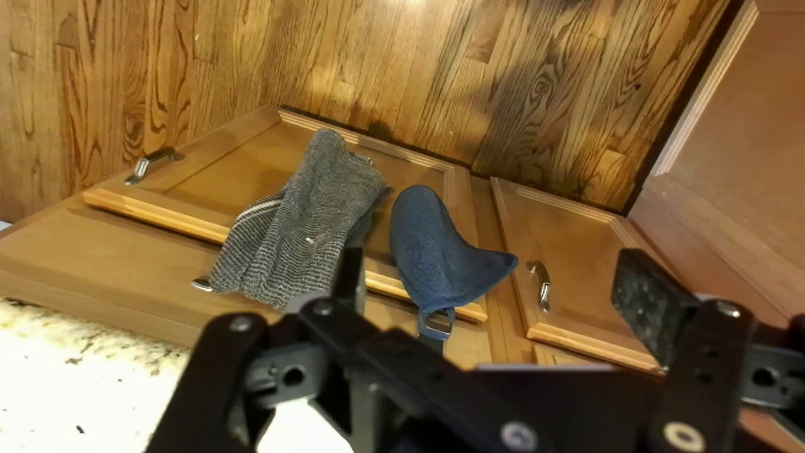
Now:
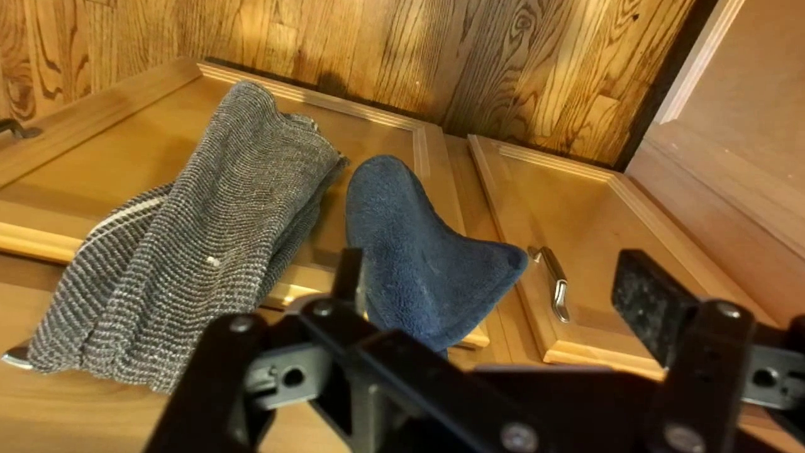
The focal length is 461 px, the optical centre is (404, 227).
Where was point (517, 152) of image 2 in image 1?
[532, 194]
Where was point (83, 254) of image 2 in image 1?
[236, 228]
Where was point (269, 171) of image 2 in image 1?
[341, 190]
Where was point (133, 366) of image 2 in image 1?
[268, 290]
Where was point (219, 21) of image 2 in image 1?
[295, 78]
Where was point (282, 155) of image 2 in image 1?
[349, 180]
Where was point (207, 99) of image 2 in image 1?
[286, 138]
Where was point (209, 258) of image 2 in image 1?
[307, 238]
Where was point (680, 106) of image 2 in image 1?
[671, 162]
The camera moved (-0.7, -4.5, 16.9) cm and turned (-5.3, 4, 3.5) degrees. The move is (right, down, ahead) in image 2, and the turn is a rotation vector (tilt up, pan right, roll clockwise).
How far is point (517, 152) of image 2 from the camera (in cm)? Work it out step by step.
Same point in image 1: (532, 194)
Lens distortion: small
Without the rotation = (532, 194) rotated by (5.3, -4, -3.5) degrees = (496, 145)
Disparity in x = 496 - 517 = -21 px
Pixels from centre = 496 - 404 = 92 px
Depth = (focal length * move right - pixels from centre * move ahead) / disparity = (461 * (-0.7) - 92 * 16.9) / (-21) = (-322.7 - 1554.8) / (-21) = -1877.5 / (-21) = 89.4 cm
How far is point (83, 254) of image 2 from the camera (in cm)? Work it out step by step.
Same point in image 1: (236, 228)
Lens distortion: small
Without the rotation = (236, 228) rotated by (5.3, -4, -3.5) degrees = (197, 196)
Disparity in x = 197 - 83 = 114 px
Pixels from centre = 197 - 404 = -207 px
Depth = (focal length * move right - pixels from centre * move ahead) / disparity = (461 * (-0.7) - (-207) * 16.9) / 114 = (-322.7 - (-3498.3)) / 114 = 3175.6 / 114 = 27.9 cm
